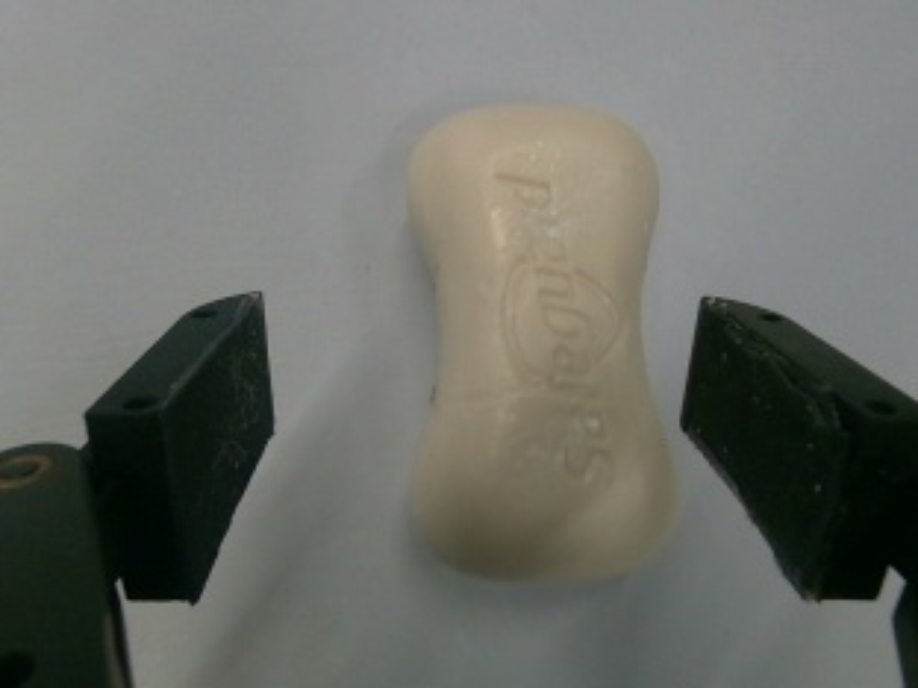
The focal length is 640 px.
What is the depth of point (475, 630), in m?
0.137
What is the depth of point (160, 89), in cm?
14.7
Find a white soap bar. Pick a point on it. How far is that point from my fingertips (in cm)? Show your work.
Where the fingertips would meet: at (466, 325), depth ≈ 10.8 cm
White soap bar: at (545, 486), depth ≈ 11.2 cm
Ahead = object depth - fingertip depth = 11.2 - 10.8 = 0.4 cm
Right of the fingertips ≈ 1.4 cm
Down from the fingertips ≈ 2.8 cm
Straight-line distance = √(ahead² + right² + down²) = √(0.4² + 1.4² + 2.8²) = 3.2 cm
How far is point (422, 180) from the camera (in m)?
0.125
